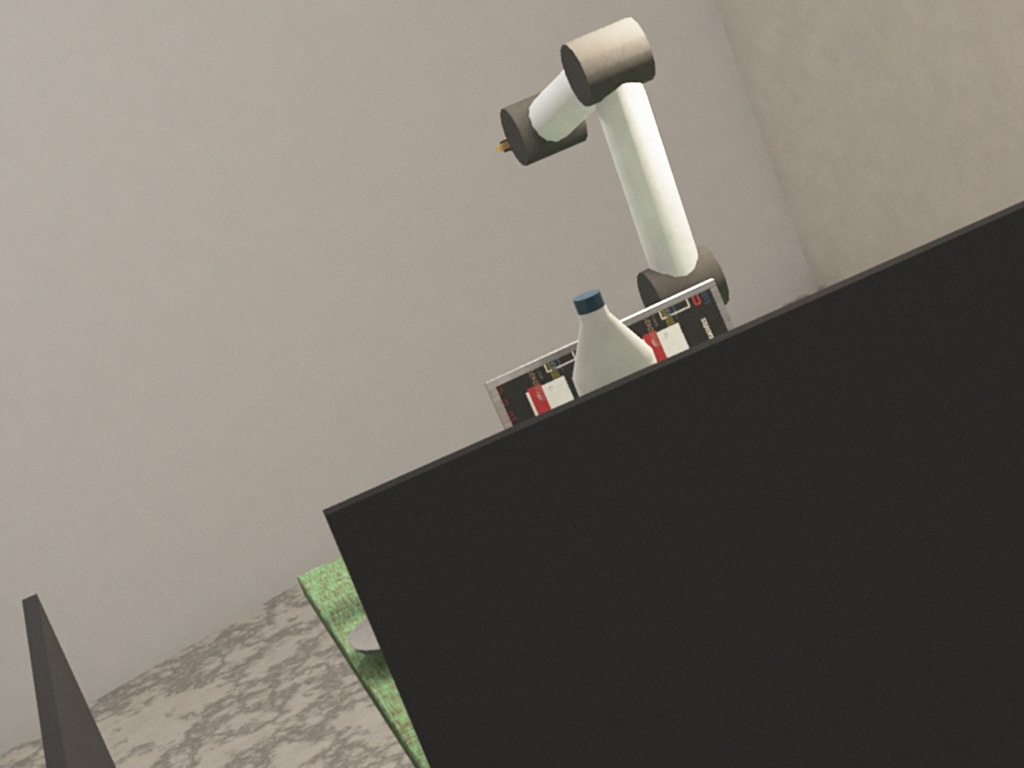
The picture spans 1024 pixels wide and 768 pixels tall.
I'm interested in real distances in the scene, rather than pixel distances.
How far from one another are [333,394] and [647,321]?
2938 millimetres

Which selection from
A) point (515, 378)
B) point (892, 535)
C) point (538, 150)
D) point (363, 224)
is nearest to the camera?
point (892, 535)

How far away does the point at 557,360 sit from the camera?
2654mm

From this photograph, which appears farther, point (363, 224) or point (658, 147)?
point (363, 224)

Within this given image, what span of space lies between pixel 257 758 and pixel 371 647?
208.1 centimetres

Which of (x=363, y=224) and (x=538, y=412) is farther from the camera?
(x=363, y=224)

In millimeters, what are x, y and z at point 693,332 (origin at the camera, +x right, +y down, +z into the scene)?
(216, -61, 2697)

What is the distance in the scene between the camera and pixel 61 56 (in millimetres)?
5175

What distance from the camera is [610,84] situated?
8.851 feet

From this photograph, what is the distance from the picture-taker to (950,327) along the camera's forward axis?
1903 millimetres

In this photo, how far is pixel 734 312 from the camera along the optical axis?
20.435 feet

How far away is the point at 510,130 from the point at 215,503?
8.578 feet

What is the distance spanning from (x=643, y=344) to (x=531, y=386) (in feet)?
1.099

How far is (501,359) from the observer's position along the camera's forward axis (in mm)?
5821

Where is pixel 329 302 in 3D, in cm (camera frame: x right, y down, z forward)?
(-44.7, -20.0, 555.1)

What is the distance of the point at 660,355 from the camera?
2.686 metres

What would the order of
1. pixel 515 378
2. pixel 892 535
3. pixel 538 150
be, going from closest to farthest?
pixel 892 535, pixel 515 378, pixel 538 150

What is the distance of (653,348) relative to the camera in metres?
2.684

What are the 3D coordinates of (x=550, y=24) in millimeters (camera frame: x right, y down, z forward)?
(100, -935, 5896)

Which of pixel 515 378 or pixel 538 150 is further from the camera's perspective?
pixel 538 150

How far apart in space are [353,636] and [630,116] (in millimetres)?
714

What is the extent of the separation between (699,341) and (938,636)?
81.2 cm

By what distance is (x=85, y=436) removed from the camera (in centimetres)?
521.2
